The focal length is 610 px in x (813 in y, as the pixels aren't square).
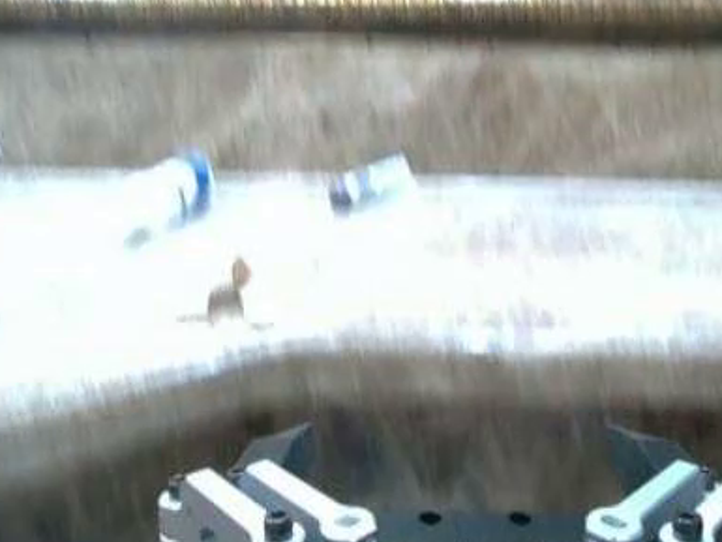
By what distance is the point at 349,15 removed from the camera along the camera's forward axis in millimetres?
726

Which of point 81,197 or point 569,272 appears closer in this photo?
point 569,272

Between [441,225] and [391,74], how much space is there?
0.216m

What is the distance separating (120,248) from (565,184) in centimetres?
48.3

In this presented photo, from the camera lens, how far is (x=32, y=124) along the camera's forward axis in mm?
813

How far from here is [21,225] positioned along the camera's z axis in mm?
626

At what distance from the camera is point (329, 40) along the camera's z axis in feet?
2.435

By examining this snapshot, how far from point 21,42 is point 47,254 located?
0.354m

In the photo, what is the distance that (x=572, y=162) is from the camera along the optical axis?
733mm

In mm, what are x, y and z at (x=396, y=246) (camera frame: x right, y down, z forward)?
(32, -16, 541)

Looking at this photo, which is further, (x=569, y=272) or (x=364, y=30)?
(x=364, y=30)

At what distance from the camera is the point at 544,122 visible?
0.728 meters

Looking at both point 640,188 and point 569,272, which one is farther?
point 640,188

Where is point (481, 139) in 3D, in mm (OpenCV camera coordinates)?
(148, -122, 741)

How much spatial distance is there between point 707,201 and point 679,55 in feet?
0.494

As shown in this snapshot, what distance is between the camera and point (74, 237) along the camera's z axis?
23.17 inches

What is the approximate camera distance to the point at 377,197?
686 mm

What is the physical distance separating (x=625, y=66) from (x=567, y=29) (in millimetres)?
80

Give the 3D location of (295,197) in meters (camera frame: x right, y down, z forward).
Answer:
(-0.073, -0.063, 0.707)

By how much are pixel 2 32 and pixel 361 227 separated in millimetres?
519

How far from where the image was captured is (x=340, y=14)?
725mm
